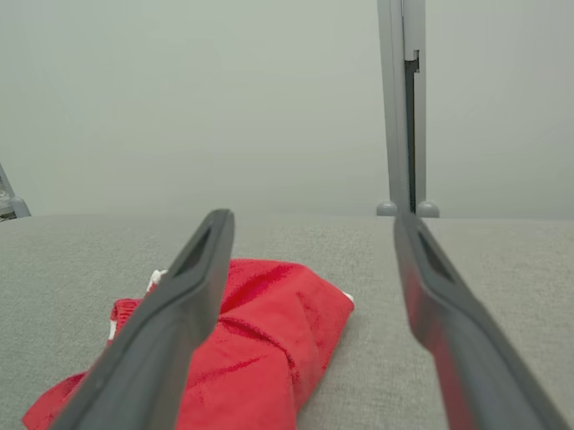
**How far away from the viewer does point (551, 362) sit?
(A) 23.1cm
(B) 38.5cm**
A

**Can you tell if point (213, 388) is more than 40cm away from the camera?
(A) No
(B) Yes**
A

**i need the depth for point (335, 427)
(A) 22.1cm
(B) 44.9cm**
A

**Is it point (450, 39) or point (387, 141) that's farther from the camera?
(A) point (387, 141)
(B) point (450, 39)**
A

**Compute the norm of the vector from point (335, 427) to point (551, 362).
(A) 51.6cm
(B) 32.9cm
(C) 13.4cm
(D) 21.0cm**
C

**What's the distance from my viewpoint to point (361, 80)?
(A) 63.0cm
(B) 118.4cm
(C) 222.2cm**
A

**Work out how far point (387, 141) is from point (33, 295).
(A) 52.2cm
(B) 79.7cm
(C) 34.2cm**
A

